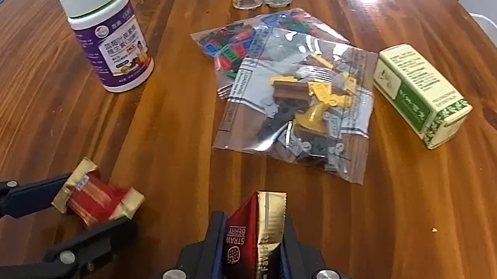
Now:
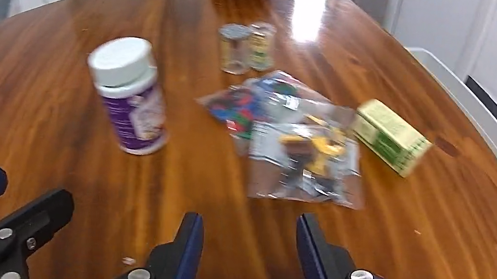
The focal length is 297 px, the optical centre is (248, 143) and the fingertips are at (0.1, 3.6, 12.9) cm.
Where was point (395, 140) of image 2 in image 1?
[423, 97]
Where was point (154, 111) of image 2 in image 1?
[125, 43]
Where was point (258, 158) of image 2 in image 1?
[237, 101]
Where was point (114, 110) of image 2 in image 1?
[84, 43]
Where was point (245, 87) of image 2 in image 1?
[249, 23]
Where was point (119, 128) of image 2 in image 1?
[93, 63]
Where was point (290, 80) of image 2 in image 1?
[305, 16]
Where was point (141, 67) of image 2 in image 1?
out of view
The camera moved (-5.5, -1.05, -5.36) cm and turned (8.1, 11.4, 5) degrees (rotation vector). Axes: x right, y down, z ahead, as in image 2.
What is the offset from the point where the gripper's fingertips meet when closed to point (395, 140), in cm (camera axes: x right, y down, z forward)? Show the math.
In image 1: (423, 97)
Lens distortion: significant, but it mostly cancels in the depth
With the camera's turn undone = (423, 97) rotated by (-8.1, -11.4, -5) degrees = (347, 130)
Parallax in x = 347 - 395 = -48 px
Pixels from centre = 347 - 248 = 99 px
Depth = (focal length × move right - pixels from centre × move ahead) / parallax = (297 × (-5.5) - 99 × (-5.36)) / (-48) = (-1633.5 - (-530.64)) / (-48) = -1102.86 / (-48) = 23.0 cm
Right of the camera ≈ 12.5 cm
Down from the camera ≈ -0.3 cm
Offset = (right, down, depth) - fingertips = (12.5, -0.3, 23.0) - (0.1, 3.6, 12.9) = (12.4, -3.9, 10.1) cm
Between the fingers? no
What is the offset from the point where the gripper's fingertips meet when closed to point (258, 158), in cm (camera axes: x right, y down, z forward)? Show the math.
In image 1: (237, 101)
Lens distortion: small
With the camera's turn undone = (237, 101) rotated by (-8.1, -11.4, -5) degrees = (175, 147)
Parallax in x = 175 - 258 = -83 px
Pixels from centre = 175 - 248 = -73 px
Depth = (focal length × move right - pixels from centre × move ahead) / parallax = (297 × (-5.5) - (-73) × (-5.36)) / (-83) = (-1633.5 - 391.28) / (-83) = -2024.78 / (-83) = 24.4 cm
Right of the camera = (x - centre x) × depth / focal length = (258 - 248) × 24.4 / 297 = 0.8 cm
Down from the camera = (y - centre y) × depth / focal length = (158 - 143) × 24.4 / 297 = 1.2 cm
Offset = (right, down, depth) - fingertips = (0.8, 1.2, 24.4) - (0.1, 3.6, 12.9) = (0.7, -2.4, 11.5) cm
Between the fingers? no
